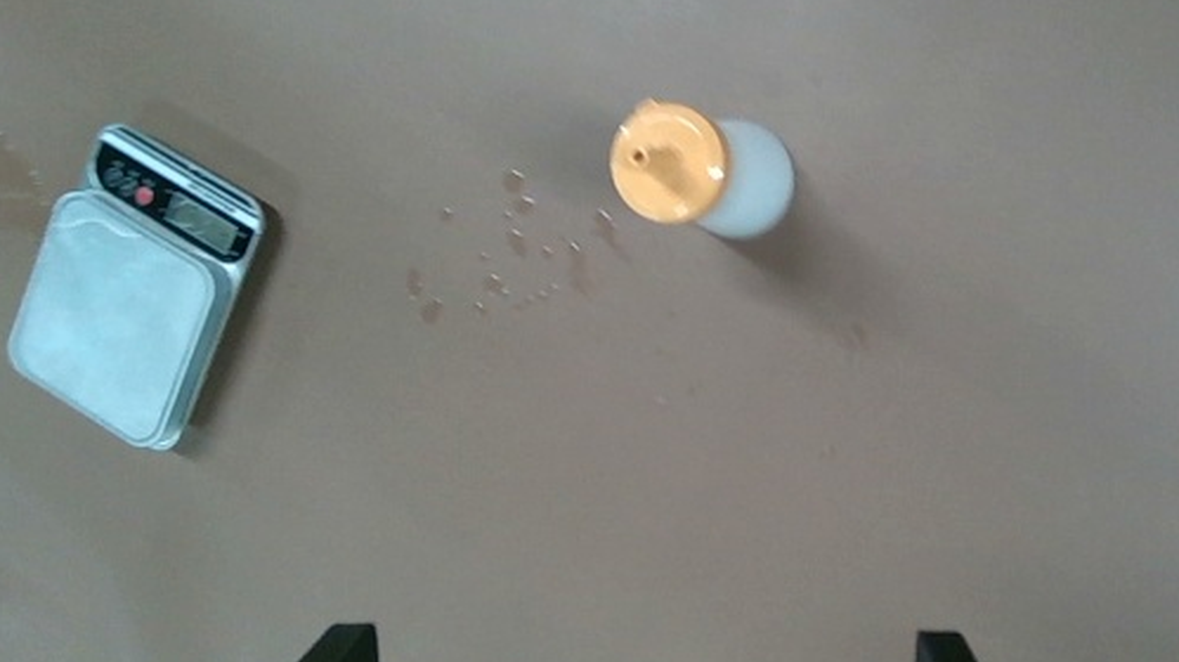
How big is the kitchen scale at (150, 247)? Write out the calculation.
Physical size ~ 20.1 cm
Edges: (80, 413), (184, 156)
Size in the image = sqrt((184 - 80)**2 + (413 - 156)**2) = 277 px
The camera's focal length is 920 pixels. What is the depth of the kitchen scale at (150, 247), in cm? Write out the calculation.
Depth = focal length * physical size / size in the image = 920 * 20.1 / 277 = 66.8 cm
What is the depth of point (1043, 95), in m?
0.526
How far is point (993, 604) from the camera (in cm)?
55.9
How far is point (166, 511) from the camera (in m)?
0.689
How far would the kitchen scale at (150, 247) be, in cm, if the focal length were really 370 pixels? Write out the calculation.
Depth = focal length * physical size / size in the image = 370 * 20.1 / 277 = 26.8 cm
